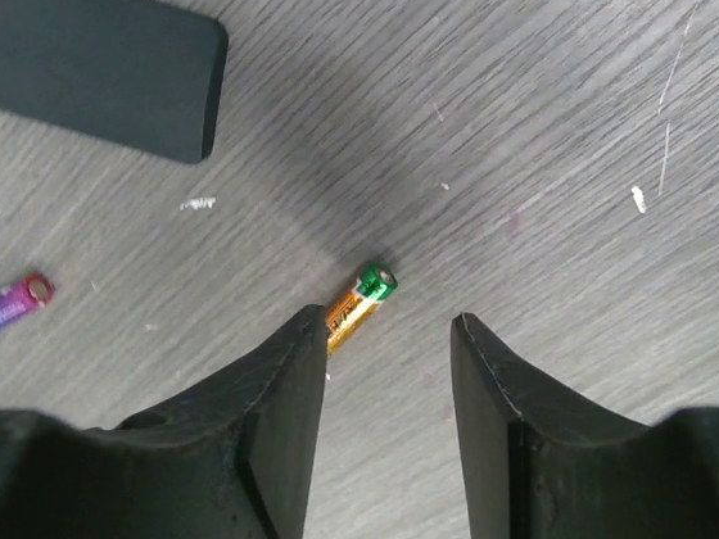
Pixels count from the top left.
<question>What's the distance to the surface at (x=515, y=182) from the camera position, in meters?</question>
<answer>0.151 meters</answer>
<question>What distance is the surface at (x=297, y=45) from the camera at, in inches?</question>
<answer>5.5 inches</answer>
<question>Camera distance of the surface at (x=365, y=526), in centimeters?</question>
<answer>22.2 centimeters</answer>
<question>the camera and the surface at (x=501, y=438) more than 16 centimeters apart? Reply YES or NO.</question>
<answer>NO</answer>
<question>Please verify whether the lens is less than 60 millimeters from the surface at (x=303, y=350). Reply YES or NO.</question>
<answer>NO</answer>
